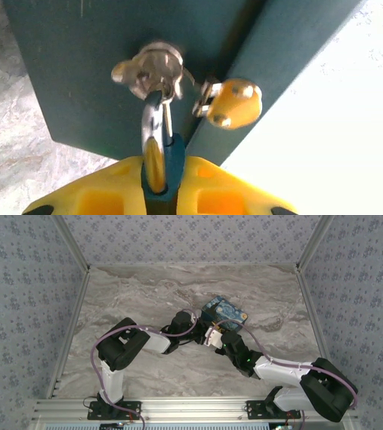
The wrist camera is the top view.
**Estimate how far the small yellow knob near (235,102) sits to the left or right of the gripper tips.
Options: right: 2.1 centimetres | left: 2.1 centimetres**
right: 2.1 centimetres

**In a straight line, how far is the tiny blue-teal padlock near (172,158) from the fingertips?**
1.8 centimetres

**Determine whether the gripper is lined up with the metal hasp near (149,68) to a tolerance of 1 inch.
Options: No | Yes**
No

